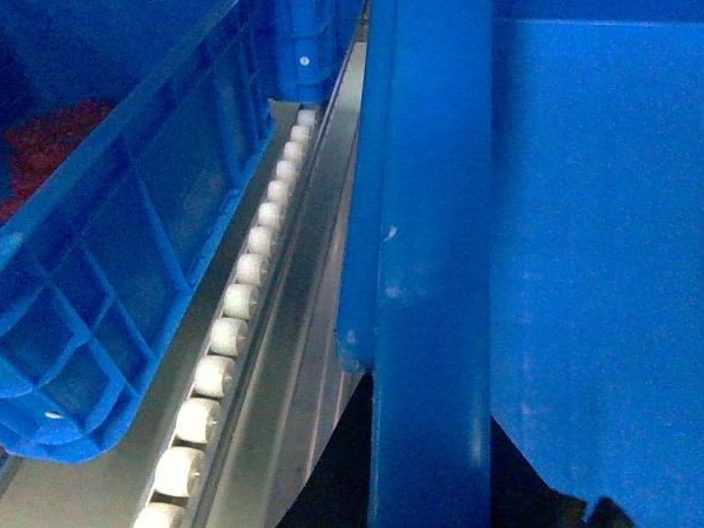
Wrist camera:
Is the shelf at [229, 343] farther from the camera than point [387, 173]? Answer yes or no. yes
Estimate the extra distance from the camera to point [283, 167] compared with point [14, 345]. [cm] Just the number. 28.4
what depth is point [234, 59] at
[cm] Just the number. 40.1
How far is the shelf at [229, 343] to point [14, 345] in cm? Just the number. 15.9
